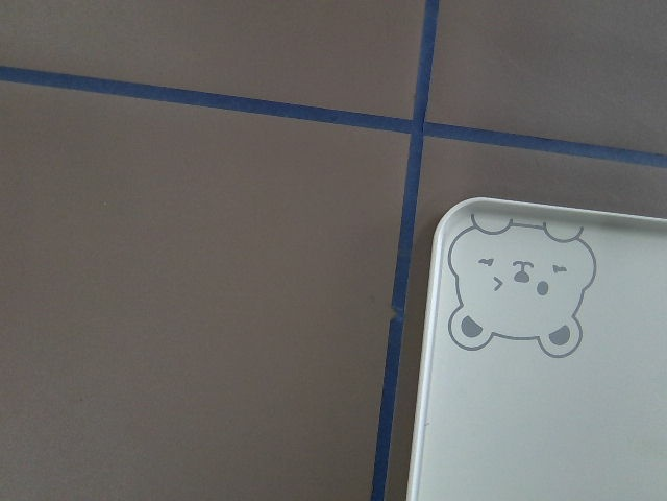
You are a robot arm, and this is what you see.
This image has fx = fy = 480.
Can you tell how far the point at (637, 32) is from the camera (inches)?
14.4 in
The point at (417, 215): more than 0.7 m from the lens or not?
no
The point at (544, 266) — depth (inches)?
14.2 in
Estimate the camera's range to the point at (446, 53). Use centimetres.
35.5 cm
